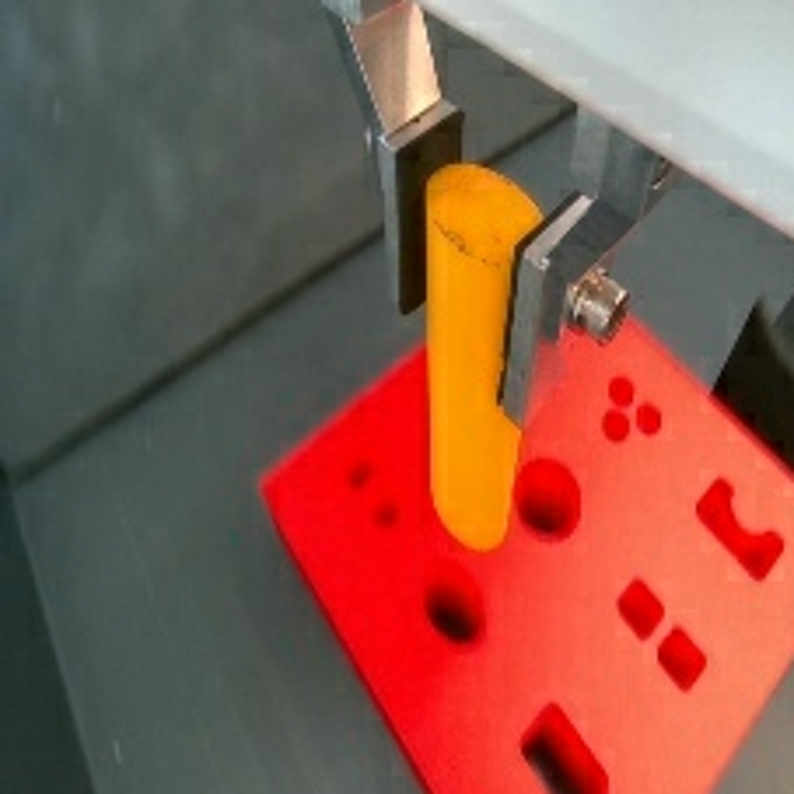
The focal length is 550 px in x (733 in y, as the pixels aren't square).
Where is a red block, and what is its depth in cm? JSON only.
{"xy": [568, 697], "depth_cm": 25.4}
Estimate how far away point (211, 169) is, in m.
0.389
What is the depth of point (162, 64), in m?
0.367
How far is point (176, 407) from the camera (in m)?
0.387
